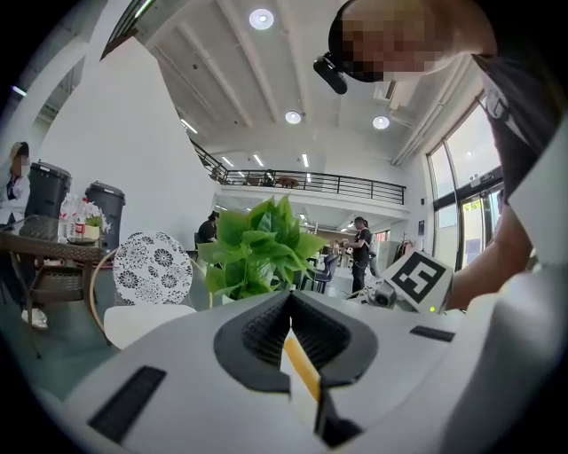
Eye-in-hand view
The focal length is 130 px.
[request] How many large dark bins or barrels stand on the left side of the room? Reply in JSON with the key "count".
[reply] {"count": 2}
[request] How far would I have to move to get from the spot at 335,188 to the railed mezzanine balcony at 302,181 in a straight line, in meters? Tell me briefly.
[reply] Estimated: 1.39 metres.
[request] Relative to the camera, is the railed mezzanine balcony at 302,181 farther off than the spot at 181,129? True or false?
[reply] True
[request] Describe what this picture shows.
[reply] A wide-angle view from a gripper over a pale table shows a leafy green plant, a person leaning in on the right, and a bright high-ceilinged room with chairs, a railed upper level and other people in the background.
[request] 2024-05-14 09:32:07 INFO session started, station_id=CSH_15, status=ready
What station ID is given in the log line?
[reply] The station ID is CSH_15.
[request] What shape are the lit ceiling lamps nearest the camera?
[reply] They are round.
